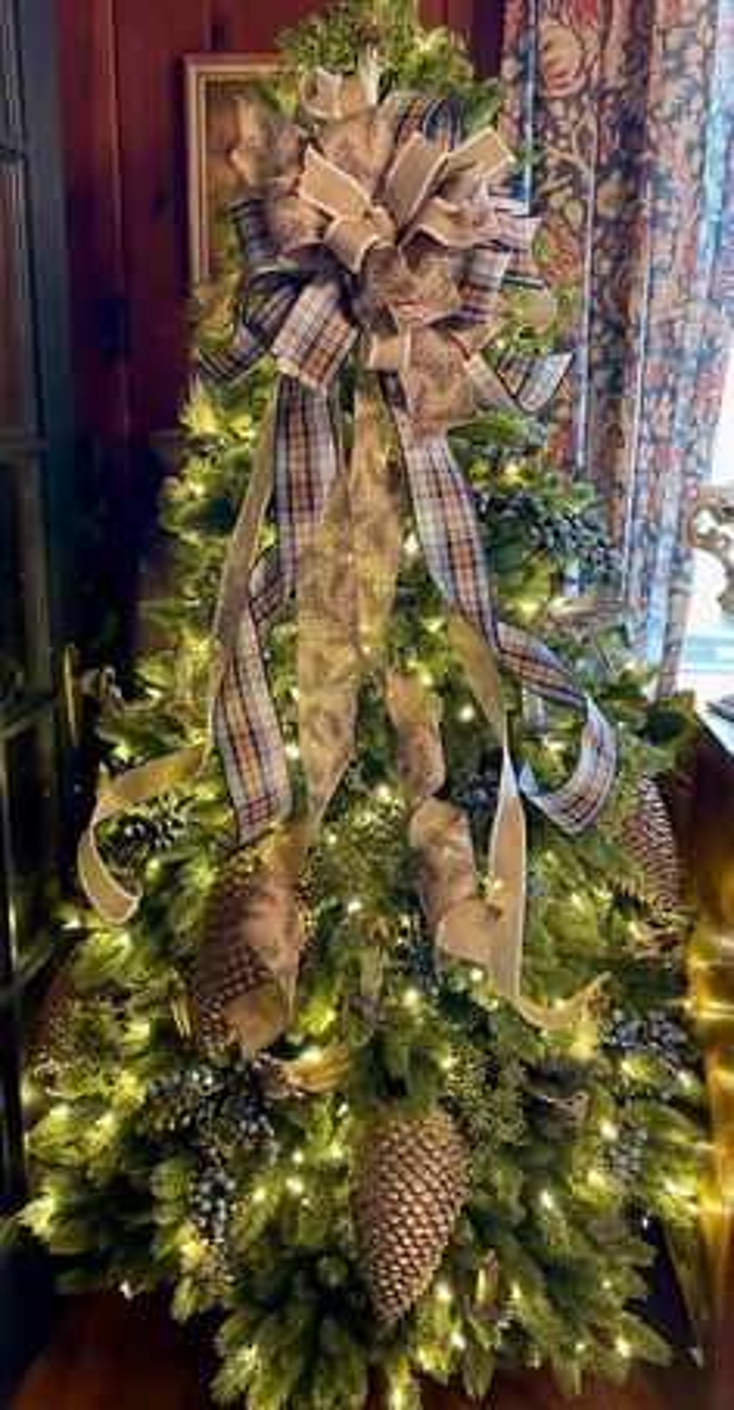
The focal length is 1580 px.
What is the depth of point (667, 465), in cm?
237.6
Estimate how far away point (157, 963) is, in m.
1.923
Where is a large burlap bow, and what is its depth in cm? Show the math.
Position in the image: (334, 549)
Edge pixels: (278, 1025), (353, 82)
Apparent size = sqrt((353 - 278)**2 + (1025 - 82)**2) = 946 px
Actual size ~ 99.3 cm
Depth = focal length * actual size / apparent size = 1580 * 99.3 / 946 = 165.8 cm
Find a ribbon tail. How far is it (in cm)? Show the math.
Position in the image: (191, 754)
Edge pixels: (97, 910), (272, 399)
Apparent size = sqrt((272 - 97)**2 + (910 - 399)**2) = 540 px
Actual size ~ 60.9 cm
Depth = focal length * actual size / apparent size = 1580 * 60.9 / 540 = 178.2 cm
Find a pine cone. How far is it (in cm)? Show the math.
Position in the image: (405, 1203)
Edge pixels: (387, 1321), (418, 1112)
Apparent size = sqrt((418 - 387)**2 + (1321 - 1112)**2) = 211 px
Actual size ~ 23.5 cm
Depth = focal length * actual size / apparent size = 1580 * 23.5 / 211 = 176.0 cm
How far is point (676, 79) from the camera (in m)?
2.205
